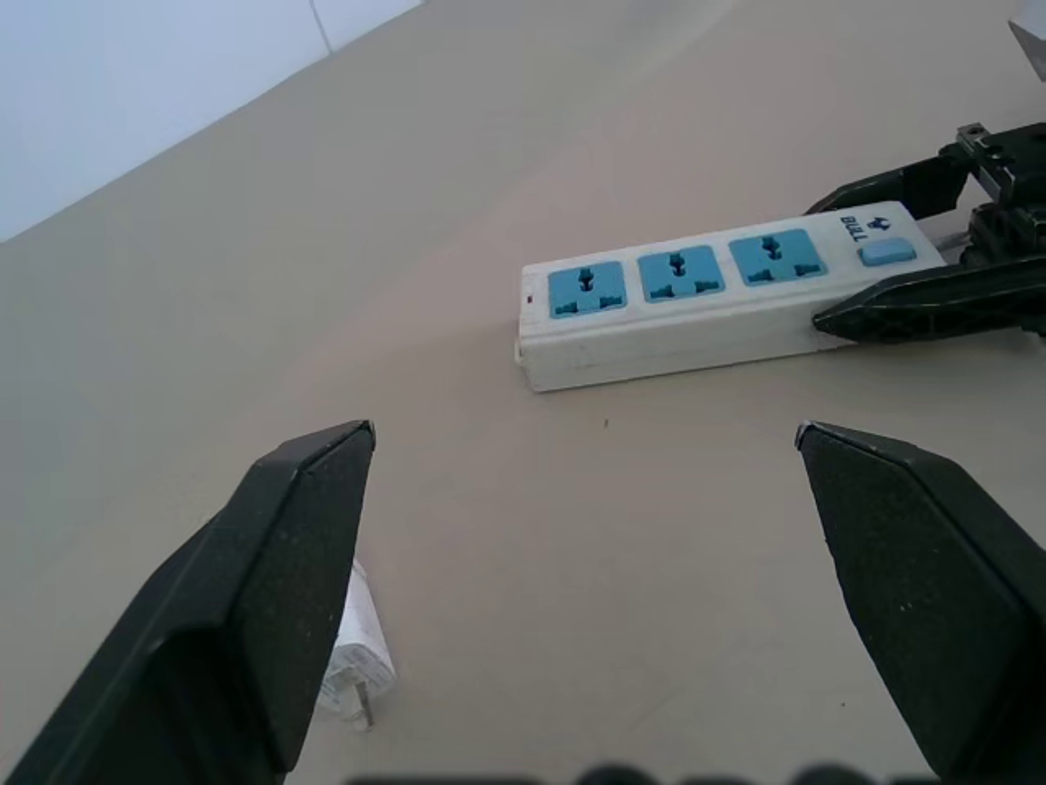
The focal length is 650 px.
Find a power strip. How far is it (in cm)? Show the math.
Position in the image: (721, 298)
Endpoints: (519, 334), (944, 260)
Apparent size = sqrt((944 - 519)^2 + (334 - 260)^2) = 431 px
Physical size: about 17.0 cm
Distance = focal length * physical size / apparent size = 650 * 17.0 / 431 = 25.6 cm
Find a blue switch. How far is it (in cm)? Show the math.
Position in the image: (885, 252)
Endpoints: (860, 256), (913, 247)
Apparent size = sqrt((913 - 860)^2 + (256 - 247)^2) = 54 px
Physical size: about 2.1 cm
Distance = focal length * physical size / apparent size = 650 * 2.1 / 54 = 25.3 cm
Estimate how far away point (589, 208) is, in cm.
38.1
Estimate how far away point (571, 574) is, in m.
0.230
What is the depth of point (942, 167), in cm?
27.8
